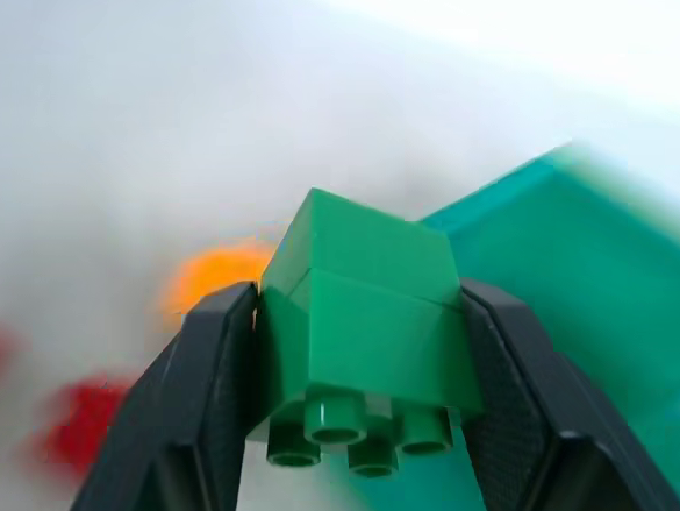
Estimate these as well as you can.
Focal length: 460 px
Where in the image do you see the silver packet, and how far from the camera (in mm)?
I can't find the silver packet in this picture.
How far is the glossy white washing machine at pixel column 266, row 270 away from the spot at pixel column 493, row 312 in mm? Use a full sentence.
I don't see the glossy white washing machine anywhere in the frame.
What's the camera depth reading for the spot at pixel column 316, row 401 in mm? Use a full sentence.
The estimated depth of the spot at pixel column 316, row 401 from the camera is 68mm.
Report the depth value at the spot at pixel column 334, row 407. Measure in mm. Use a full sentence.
The spot at pixel column 334, row 407 is at a depth of 67mm.
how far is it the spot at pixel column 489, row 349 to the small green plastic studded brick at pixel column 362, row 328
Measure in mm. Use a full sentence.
Between the spot at pixel column 489, row 349 and the small green plastic studded brick at pixel column 362, row 328, the distance is 20mm.
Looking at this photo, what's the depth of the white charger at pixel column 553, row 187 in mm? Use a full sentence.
I'd need a view that shows the white charger, and this one doesn't.
